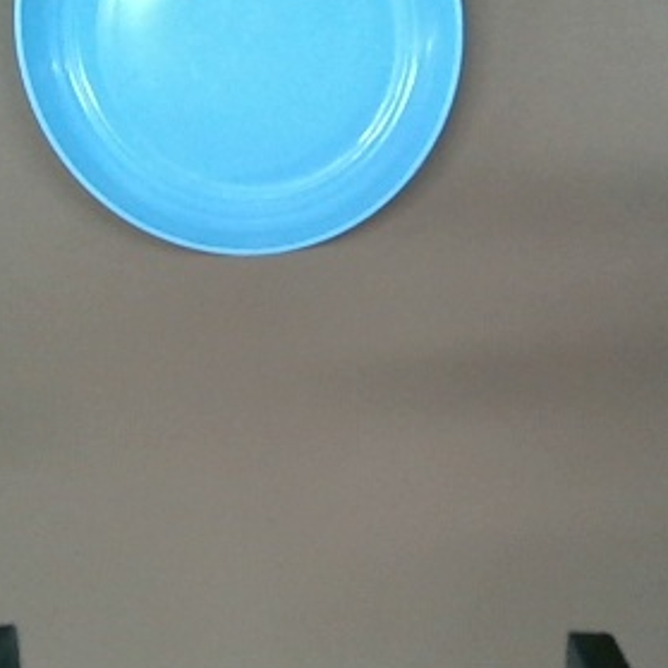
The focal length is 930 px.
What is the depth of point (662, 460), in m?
0.512
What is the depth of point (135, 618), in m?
0.520
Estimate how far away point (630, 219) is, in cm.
47.2
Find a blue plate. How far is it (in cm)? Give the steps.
Pixel: (243, 3)
Edge pixels: (15, 23), (460, 23)
Span in the image = 460 - 15 = 445 px
Physical span ≈ 20.0 cm
Depth = focal length × physical span / span in the image = 930 × 20.0 / 445 = 41.8 cm
